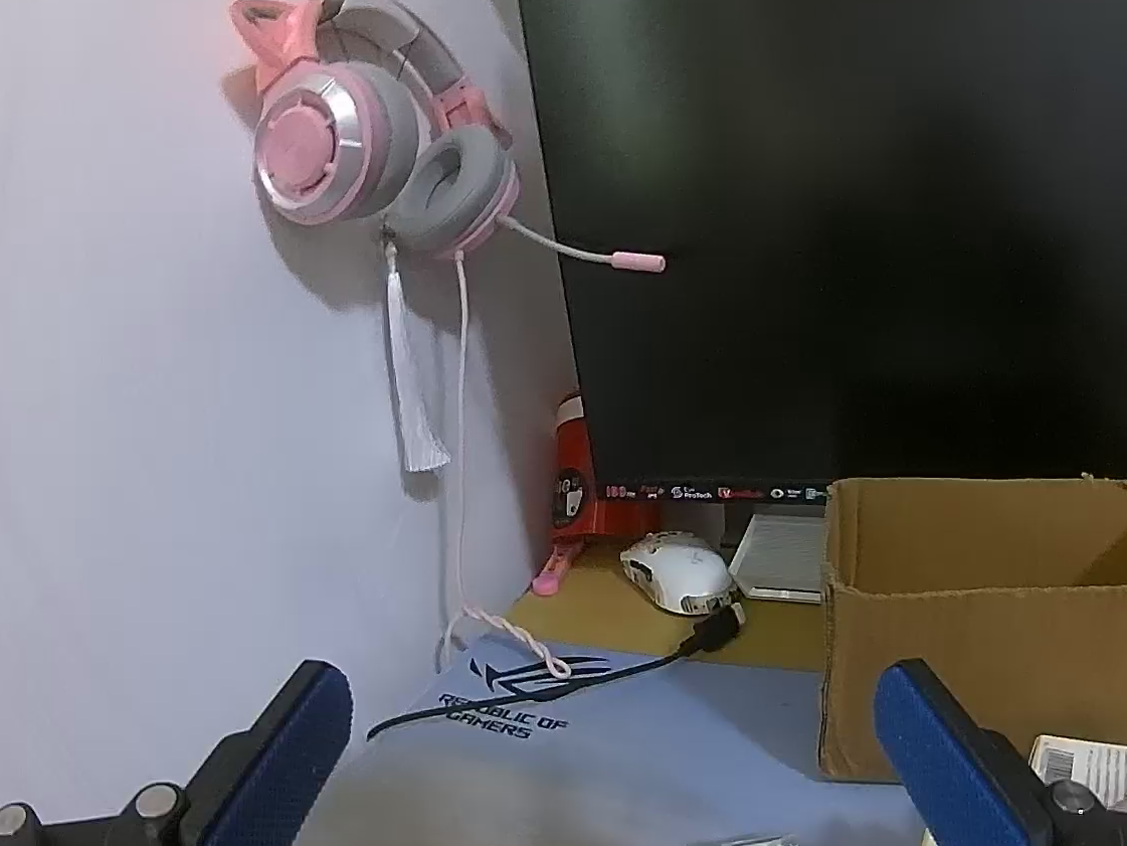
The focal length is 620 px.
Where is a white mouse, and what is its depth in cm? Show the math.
Pixel: (684, 576)
Opposite edges: (653, 601), (708, 546)
Size in pixels = √((708 - 653)² + (601 - 546)²) = 78 px
Real size ≈ 5.8 cm
Distance = focal length · real size / size in pixels = 620 · 5.8 / 78 = 46.1 cm
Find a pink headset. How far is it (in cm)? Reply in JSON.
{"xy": [367, 129], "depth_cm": 25.6}
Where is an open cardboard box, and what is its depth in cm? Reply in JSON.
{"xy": [1036, 622], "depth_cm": 19.9}
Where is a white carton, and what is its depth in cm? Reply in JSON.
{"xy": [1111, 773], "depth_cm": 16.9}
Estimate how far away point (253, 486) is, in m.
0.306
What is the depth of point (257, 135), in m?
0.261
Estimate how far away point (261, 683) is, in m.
0.302
